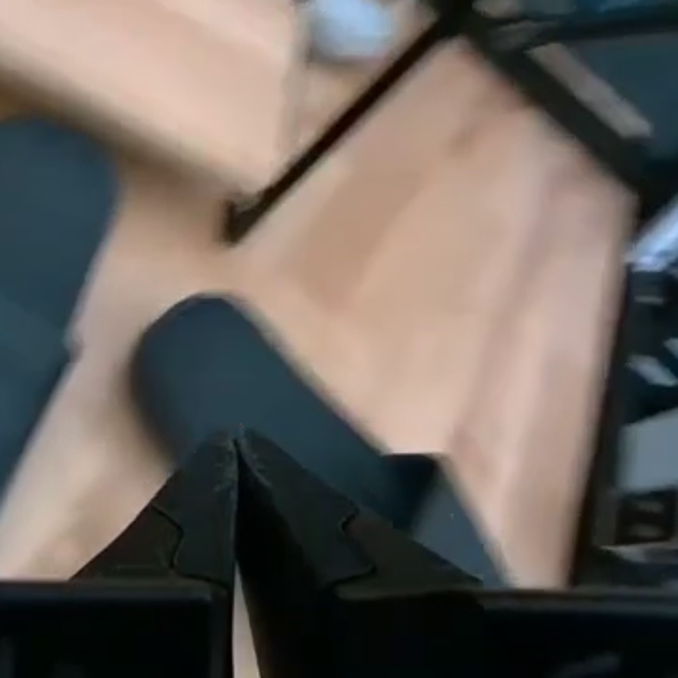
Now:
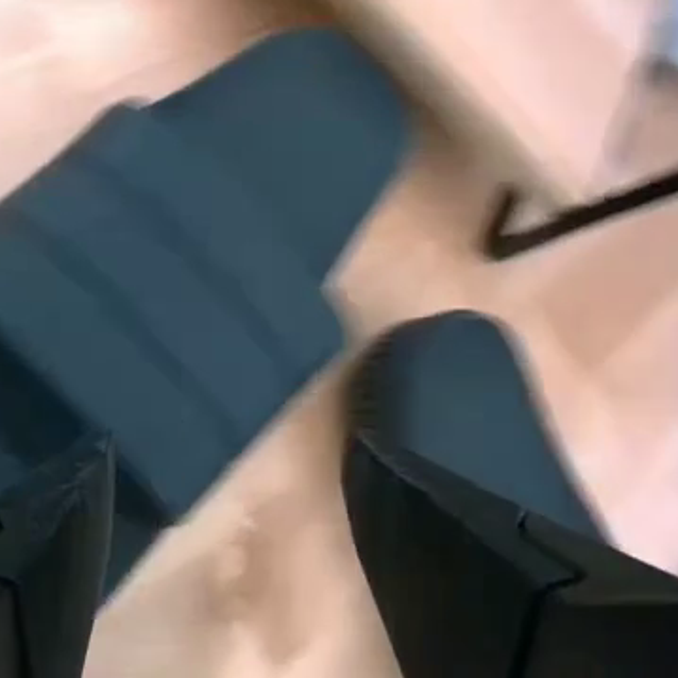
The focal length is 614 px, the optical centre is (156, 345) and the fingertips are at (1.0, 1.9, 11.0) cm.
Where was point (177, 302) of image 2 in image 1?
out of view
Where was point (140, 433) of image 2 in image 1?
out of view
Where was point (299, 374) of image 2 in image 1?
[46, 387]
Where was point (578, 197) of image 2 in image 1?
[266, 182]
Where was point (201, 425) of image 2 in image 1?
out of view
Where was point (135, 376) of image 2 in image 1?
out of view
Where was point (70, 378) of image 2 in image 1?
out of view
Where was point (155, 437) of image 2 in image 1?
out of view
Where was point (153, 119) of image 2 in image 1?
out of view
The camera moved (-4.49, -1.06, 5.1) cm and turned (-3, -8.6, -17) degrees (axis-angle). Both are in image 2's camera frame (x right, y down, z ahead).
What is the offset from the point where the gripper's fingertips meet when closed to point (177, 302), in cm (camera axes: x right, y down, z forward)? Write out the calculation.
In image 1: out of view, so can't triangulate
Depth ≈ 15.4 cm
Right of the camera = (x - centre x) × depth / focal length = (177 - 156) × 15.4 / 614 = 0.5 cm
Down from the camera = (y - centre y) × depth / focal length = (302 - 345) × 15.4 / 614 = -1.1 cm
Offset = (right, down, depth) - fingertips = (0.5, -1.1, 15.4) - (1.0, 1.9, 11.0) = (-0.5, -3.0, 4.4) cm
Between the fingers? no
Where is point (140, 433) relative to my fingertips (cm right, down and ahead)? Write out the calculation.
In image 1: out of view, so can't triangulate
Depth ≈ 14.7 cm
Right of the camera = (x - centre x) × depth / focal length = (140 - 156) × 14.7 / 614 = -0.4 cm
Down from the camera = (y - centre y) × depth / focal length = (433 - 345) × 14.7 / 614 = 2.1 cm
Offset = (right, down, depth) - fingertips = (-0.4, 2.1, 14.7) - (1.0, 1.9, 11.0) = (-1.4, 0.2, 3.7) cm
Between the fingers? no
